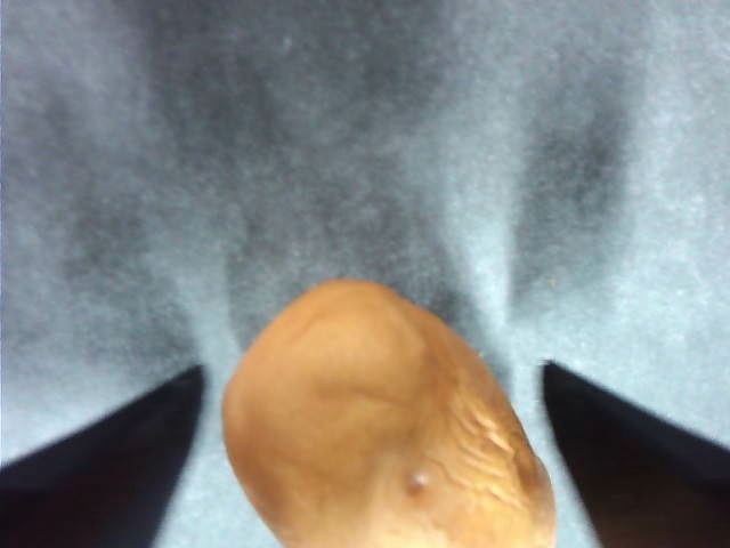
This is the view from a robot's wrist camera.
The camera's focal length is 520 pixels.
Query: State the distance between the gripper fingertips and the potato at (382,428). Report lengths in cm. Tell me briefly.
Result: I'd put it at 3.9 cm.
